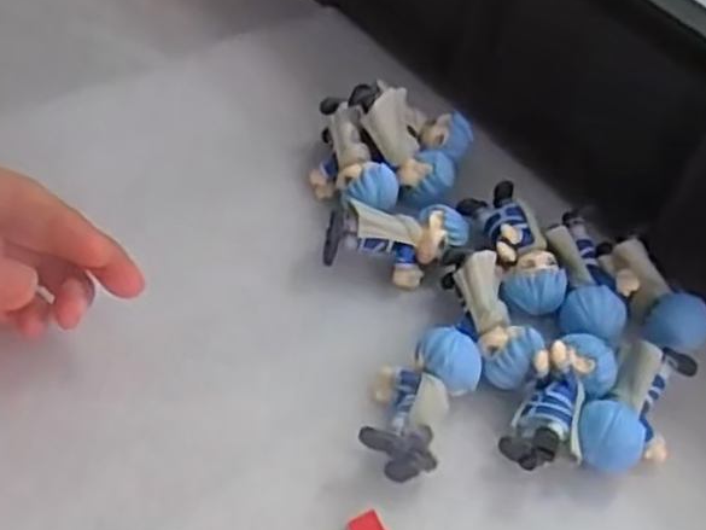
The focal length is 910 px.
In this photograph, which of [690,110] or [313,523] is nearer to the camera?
[313,523]

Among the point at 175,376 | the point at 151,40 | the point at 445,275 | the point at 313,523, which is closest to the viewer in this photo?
the point at 313,523

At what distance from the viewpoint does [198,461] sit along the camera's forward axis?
341mm

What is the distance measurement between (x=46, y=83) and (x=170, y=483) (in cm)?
22.8

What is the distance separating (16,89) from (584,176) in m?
0.285

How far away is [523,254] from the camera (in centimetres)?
38.8

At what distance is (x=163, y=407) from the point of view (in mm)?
354

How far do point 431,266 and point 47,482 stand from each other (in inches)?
6.96

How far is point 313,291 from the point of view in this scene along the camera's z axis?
396mm

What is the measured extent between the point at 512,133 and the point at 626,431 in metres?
0.179

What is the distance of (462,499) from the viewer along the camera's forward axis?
0.342 meters

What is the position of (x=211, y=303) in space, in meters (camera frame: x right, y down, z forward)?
(-0.059, 0.016, 0.385)

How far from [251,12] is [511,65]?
0.158 metres

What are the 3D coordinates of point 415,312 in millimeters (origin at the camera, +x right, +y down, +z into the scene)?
(28, 20, 398)

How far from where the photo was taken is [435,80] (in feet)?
1.596

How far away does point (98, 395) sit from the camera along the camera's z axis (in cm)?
35.3

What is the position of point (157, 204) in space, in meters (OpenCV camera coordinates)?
(-0.090, -0.028, 0.423)

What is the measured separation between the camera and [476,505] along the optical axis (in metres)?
0.341

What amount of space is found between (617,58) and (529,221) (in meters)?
0.080

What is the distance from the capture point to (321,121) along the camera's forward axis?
0.447 m

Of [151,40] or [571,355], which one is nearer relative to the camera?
[571,355]

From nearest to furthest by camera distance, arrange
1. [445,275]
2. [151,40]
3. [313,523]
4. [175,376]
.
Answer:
[313,523] → [175,376] → [445,275] → [151,40]
